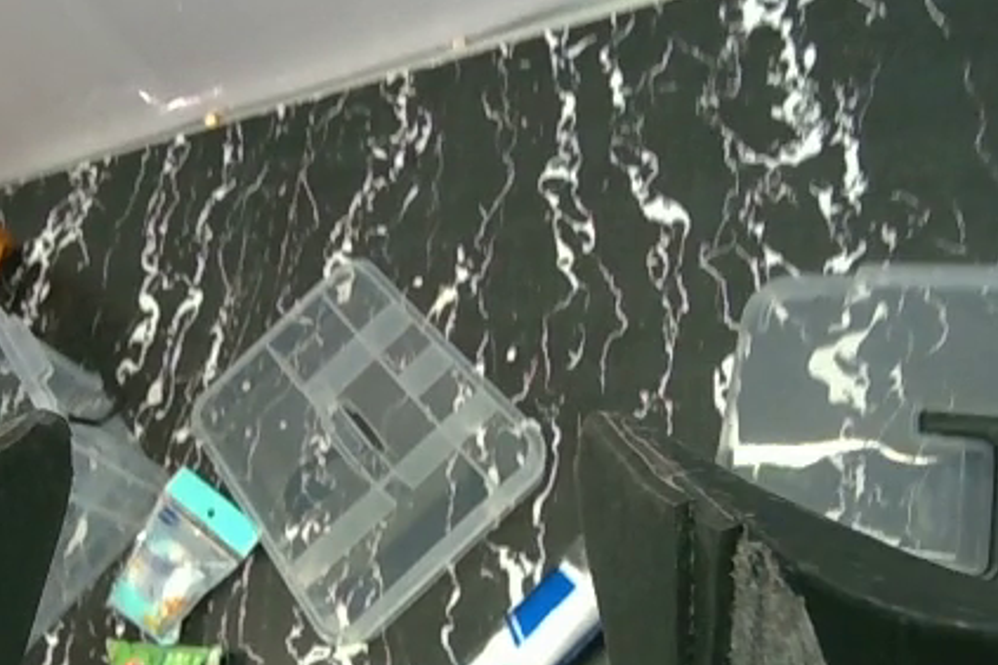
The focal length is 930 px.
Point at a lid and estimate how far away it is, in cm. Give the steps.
Pixel: (362, 442)
Edge pixels: (263, 541), (457, 354)
Size in pixels = sqrt((457 - 263)^2 + (541 - 354)^2) = 269 px
Real size ≈ 16.1 cm
Distance = focal length * real size / size in pixels = 930 * 16.1 / 269 = 55.7 cm
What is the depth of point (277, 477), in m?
0.577
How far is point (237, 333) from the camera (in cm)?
65.5
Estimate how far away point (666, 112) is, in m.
0.573
